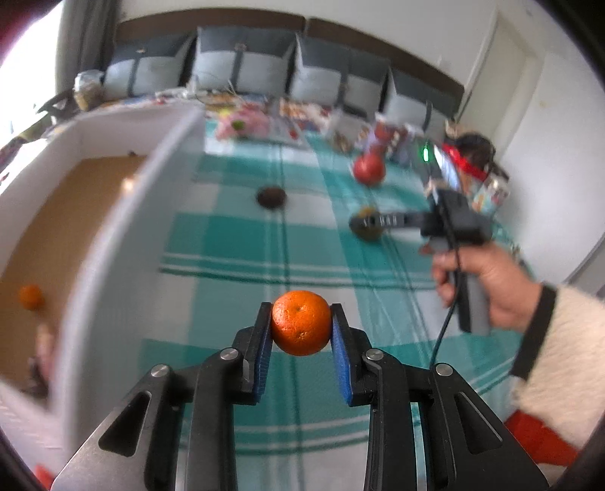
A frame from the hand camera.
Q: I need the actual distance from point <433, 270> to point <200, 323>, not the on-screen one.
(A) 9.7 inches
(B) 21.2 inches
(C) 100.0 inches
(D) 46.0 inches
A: (A) 9.7 inches
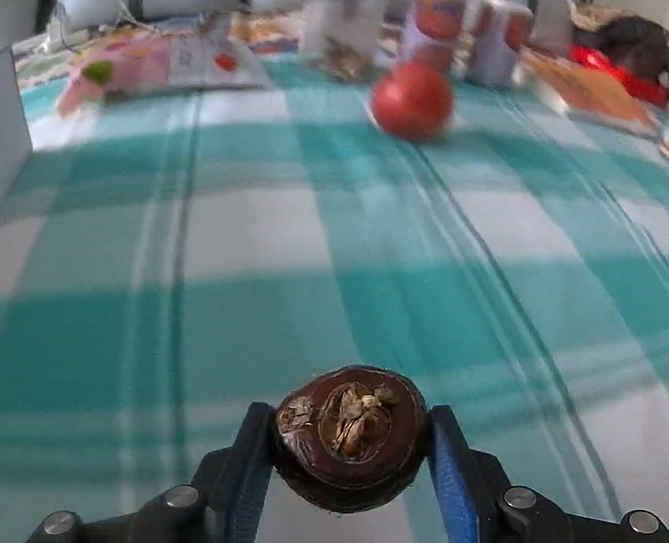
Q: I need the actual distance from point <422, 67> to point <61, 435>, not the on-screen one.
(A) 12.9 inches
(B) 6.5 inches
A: (A) 12.9 inches
